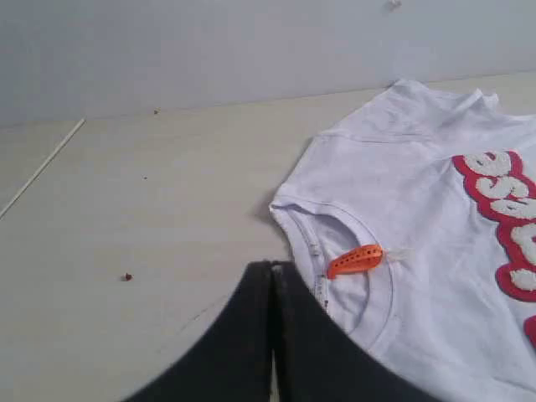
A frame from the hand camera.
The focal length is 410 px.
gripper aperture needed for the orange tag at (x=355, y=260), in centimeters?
1.9 centimeters wide.
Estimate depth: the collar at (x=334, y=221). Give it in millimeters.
Looks like 407 millimeters.
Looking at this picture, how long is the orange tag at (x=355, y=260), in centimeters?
Probably 5.2 centimeters.
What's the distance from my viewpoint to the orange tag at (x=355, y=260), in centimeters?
About 34.5 centimeters from the camera.
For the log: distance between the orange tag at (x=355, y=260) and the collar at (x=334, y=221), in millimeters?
Straight line: 68 millimeters.
